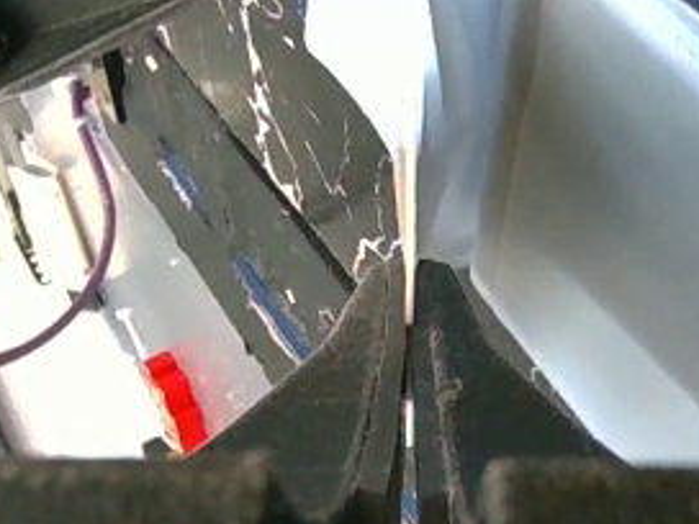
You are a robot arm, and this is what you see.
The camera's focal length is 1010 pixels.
From this vantage point, how far off is point <525, 430>?
Point <525, 430> sits 8.7 cm from the camera.

how far away is point <350, 371> from the camera in this shot
Point <350, 371> sits 10.2 cm from the camera.

depth from camera for point <57, 201>
Relative to the camera, point <57, 201> sits at a depth of 85.2 cm.

Depth-wise, which is further back, point <204, 26> or point <376, 358>?
Ranking point <204, 26> and point <376, 358> by depth, the farther comes out as point <204, 26>.

Point <582, 168> and point <158, 109>: which is further from the camera?
Comparing point <158, 109> and point <582, 168>, the more distant object is point <158, 109>.

Based on this photo, what's the distance between point <525, 430> and point <158, 109>?
The distance separating point <525, 430> and point <158, 109> is roughly 35.9 cm.

